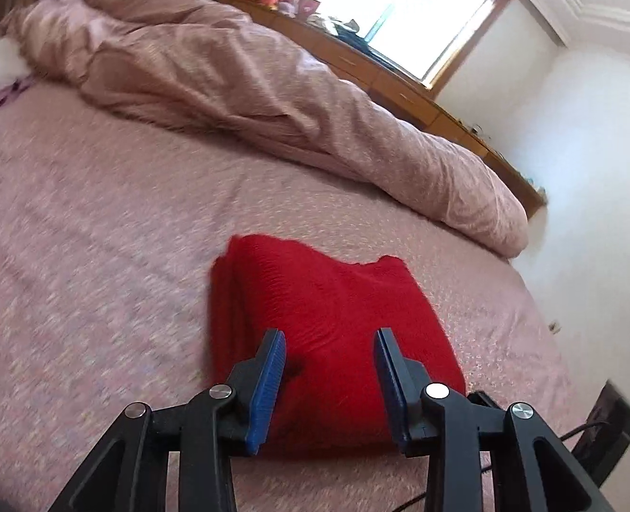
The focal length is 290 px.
Q1. Between the spot at (x=556, y=115) and the folded red knitted garment at pixel (x=331, y=313), how far is it? Measure in inches.
A1. 113.5

Q2. Between the spot at (x=237, y=174) and the spot at (x=367, y=446), how far is it? Measure in inches.
A2. 15.9

Q3. Between the spot at (x=466, y=373) and the spot at (x=373, y=465), how far is it? Measure in inches.
A3. 8.9

Q4. Between the spot at (x=118, y=64) and the spot at (x=97, y=381), how far is it? Measure in inches.
A4. 19.5

Q5. Is the spot at (x=237, y=174) in front of the spot at (x=556, y=115), as seen from the camera? Answer yes or no.
A5. yes

Q6. How far away from the viewer does the folded red knitted garment at pixel (x=331, y=313) sit? Measure in inches.
A6. 8.5

